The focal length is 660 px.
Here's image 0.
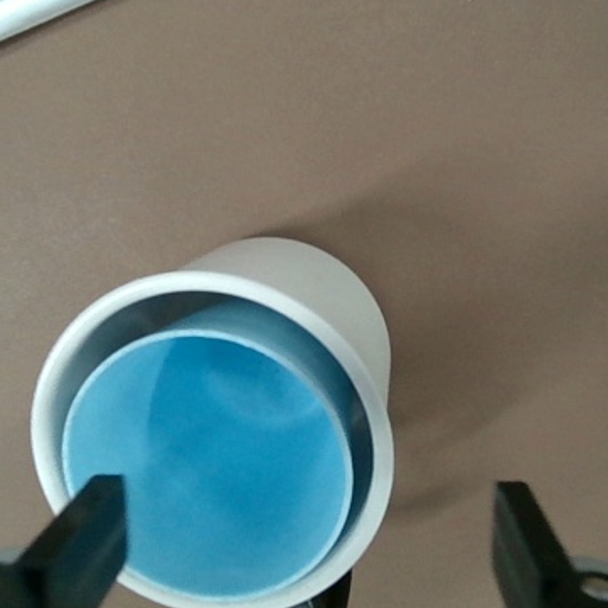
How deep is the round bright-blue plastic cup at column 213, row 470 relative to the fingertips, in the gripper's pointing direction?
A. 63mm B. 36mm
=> B
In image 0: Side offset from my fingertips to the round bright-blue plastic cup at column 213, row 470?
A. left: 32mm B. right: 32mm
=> A
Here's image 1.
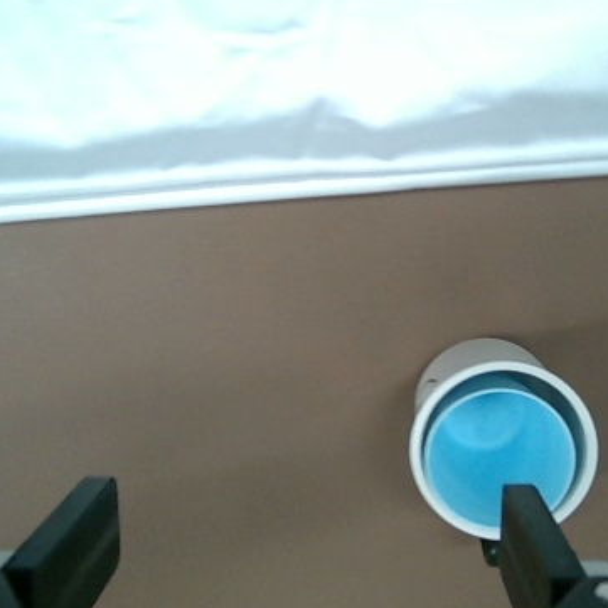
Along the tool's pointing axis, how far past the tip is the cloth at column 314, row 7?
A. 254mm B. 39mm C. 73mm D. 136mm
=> A
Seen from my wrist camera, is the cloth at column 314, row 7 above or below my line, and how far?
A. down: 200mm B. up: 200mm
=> B
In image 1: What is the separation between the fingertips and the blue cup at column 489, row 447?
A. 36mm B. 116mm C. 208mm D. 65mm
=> C
